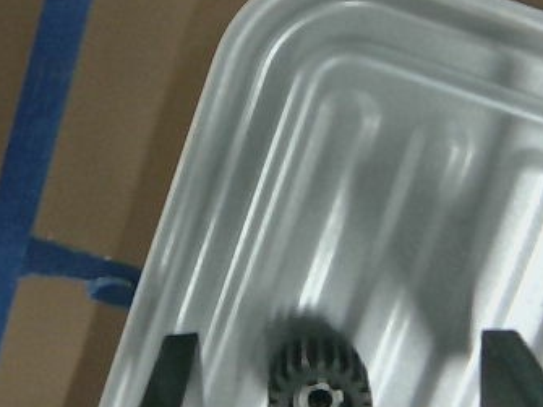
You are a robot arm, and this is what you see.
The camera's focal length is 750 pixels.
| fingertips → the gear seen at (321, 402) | 0.3 inches |
